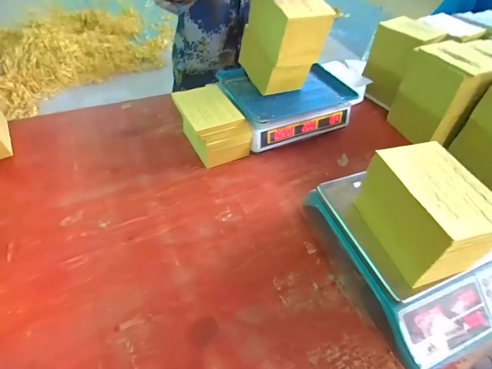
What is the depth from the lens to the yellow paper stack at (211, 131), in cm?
66.5
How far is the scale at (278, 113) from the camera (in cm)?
77.1
